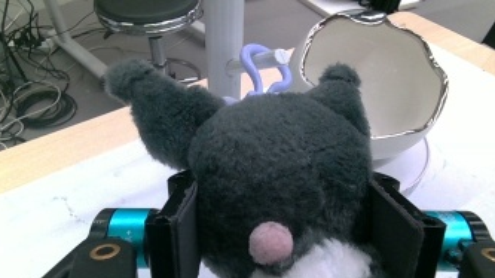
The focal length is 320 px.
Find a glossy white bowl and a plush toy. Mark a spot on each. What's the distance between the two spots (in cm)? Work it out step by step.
Glossy white bowl: pixel (356, 39), depth ≈ 29.4 cm
Plush toy: pixel (272, 150), depth ≈ 8.2 cm
Offset in the image plane ≈ 15.2 cm
Depth offset = 29.4 - 8.2 = 21.2 cm
Straight-line distance = √(offset in the image plane² + depth offset²) = √(15.2² + 21.2²) = 26.1 cm
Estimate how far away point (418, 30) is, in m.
0.535
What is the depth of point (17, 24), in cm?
150.3
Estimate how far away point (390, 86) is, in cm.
30.7
